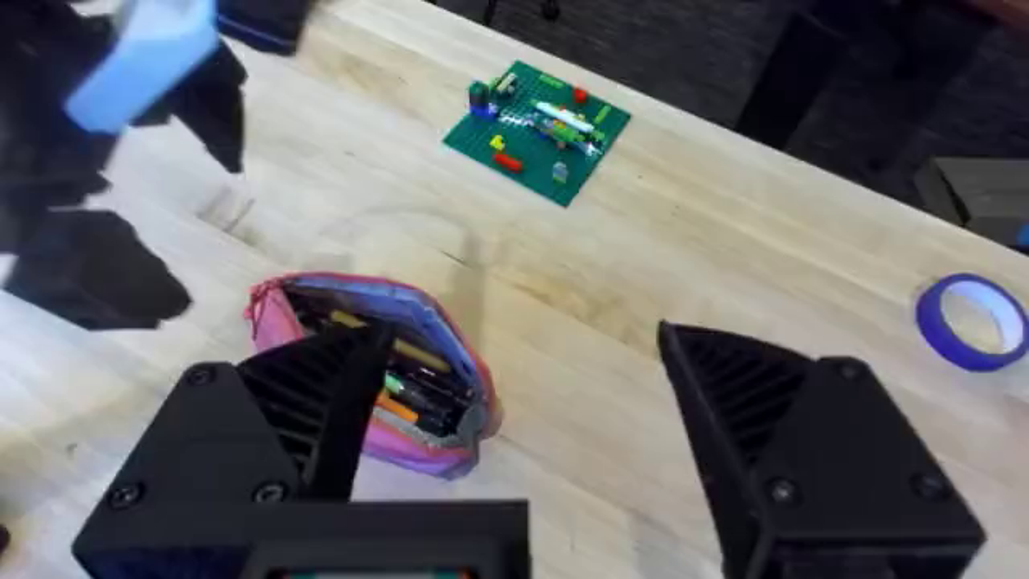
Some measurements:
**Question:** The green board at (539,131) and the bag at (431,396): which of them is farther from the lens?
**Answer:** The green board

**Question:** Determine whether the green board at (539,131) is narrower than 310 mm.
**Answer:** Yes

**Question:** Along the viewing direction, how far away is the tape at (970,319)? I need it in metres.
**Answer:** 0.591 m

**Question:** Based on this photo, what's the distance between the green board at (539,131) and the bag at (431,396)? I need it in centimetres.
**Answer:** 33.8 cm

